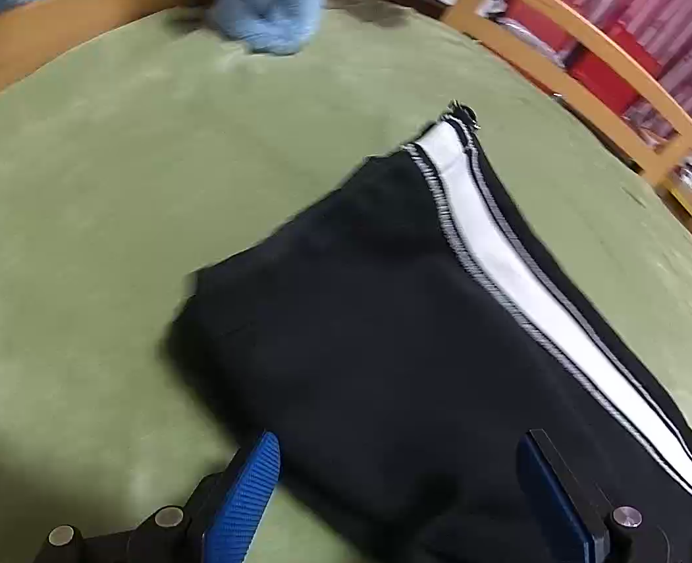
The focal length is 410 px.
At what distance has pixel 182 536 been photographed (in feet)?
0.211

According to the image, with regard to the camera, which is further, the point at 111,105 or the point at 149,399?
the point at 111,105

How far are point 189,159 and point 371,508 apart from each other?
0.685 ft

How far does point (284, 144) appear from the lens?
0.899ft

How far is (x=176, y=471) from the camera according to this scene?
0.396ft

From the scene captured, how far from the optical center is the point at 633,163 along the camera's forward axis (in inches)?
33.71

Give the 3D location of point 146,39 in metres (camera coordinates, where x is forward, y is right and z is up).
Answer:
(0.296, -0.191, 0.228)

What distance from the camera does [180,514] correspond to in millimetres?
70

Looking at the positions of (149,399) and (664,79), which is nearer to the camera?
(149,399)

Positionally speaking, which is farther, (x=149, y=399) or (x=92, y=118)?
(x=92, y=118)

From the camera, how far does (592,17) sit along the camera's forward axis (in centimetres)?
148.1

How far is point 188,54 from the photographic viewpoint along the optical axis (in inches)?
12.13

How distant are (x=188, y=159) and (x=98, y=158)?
0.056m

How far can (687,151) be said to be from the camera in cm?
73.9

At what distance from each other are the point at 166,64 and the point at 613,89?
2.144 metres

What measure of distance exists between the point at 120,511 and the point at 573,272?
390mm

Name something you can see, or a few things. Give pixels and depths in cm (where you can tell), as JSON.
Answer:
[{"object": "black track pants", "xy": [405, 347]}, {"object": "green blanket", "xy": [76, 202], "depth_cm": 17.0}]

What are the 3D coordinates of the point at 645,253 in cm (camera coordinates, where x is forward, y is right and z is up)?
(52.5, 47.9, 6.1)
